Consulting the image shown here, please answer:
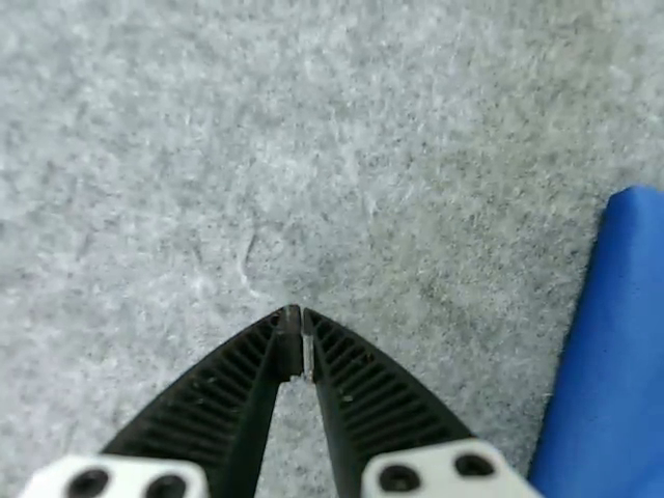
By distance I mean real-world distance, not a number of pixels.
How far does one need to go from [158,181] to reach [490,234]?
109 mm

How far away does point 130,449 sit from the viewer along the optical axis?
0.262 feet

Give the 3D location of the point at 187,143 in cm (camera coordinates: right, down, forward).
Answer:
(-4.1, -3.1, 14.8)

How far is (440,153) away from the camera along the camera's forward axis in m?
0.153

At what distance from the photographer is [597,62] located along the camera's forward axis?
152 millimetres

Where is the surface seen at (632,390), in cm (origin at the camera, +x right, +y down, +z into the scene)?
(10.2, 4.8, 15.4)

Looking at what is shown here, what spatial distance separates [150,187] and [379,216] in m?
0.073

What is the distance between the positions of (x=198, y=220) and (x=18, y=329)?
67 millimetres

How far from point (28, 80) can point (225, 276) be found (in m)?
0.083

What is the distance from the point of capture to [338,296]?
156 mm

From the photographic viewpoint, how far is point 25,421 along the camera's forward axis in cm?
15.4

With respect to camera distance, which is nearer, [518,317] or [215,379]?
[215,379]

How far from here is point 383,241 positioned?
6.09 inches

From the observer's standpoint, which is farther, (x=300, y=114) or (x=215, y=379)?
(x=300, y=114)

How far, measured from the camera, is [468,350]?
6.33 inches

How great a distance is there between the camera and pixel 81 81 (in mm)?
144

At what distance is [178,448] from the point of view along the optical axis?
8.0 centimetres

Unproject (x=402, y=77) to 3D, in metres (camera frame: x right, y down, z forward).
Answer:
(0.026, -0.052, 0.149)

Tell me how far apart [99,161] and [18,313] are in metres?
0.055

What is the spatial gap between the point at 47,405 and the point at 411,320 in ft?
0.402

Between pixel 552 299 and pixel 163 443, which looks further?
pixel 552 299
